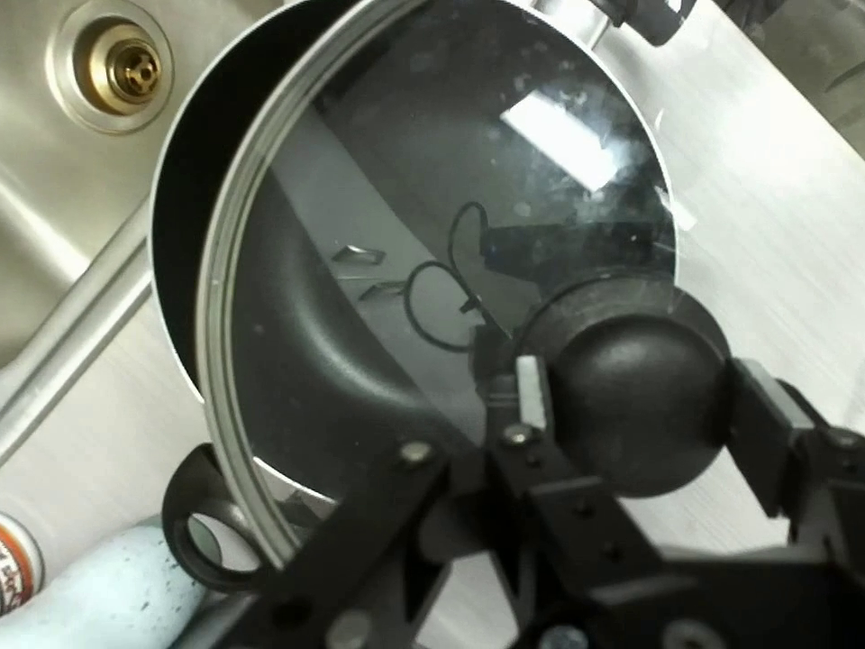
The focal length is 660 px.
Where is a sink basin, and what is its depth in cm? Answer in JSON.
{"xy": [52, 129], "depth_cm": 63.0}
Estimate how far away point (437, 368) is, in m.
0.208
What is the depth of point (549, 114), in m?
0.196
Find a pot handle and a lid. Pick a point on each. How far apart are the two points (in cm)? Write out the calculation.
Pot handle: at (196, 494), depth ≈ 34.2 cm
Lid: at (480, 160), depth ≈ 19.8 cm
Difference across the image ≈ 20.5 cm
Depth difference = 34.2 - 19.8 = 14.4 cm
Straight-line distance = sqrt(difference across the image^2 + depth difference^2) = sqrt(20.5^2 + 14.4^2) = 25.1 cm
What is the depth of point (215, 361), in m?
0.205
